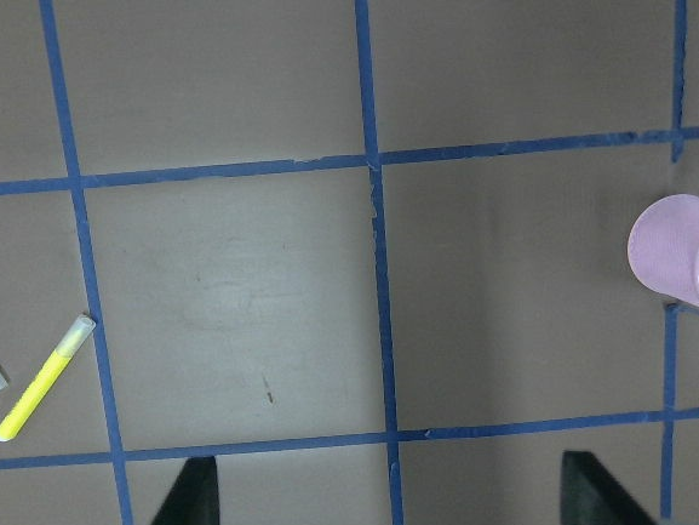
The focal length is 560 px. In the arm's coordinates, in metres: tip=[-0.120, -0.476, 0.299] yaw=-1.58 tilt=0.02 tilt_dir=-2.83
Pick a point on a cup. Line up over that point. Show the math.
Cup: pixel (676, 244)
Going straight down, the gripper lands at: (357, 283)
Error right in the picture: about 0.223 m
Error up in the picture: about 0.036 m
Picture right, in the arm's axes = (cos(yaw), sin(yaw)) = (cos(-1.58), sin(-1.58)) = (-0.009, -1.000)
Picture up, in the arm's axes = (-sin(yaw), cos(yaw)) = (1.000, -0.009)
Move = error right * picture right + error up * picture up = 0.223 * (-0.009, -1.000) + 0.036 * (1.000, -0.009) = (0.034, -0.223) m
New position = tip + move = (-0.120, -0.476) + (0.034, -0.223) = (-0.086, -0.699) m
Length of the move = sqrt(0.034^2 + (-0.223)^2) = 0.226 m
Lined up before moving (within 0.02 m)? 0.226 >= 0.02, so no
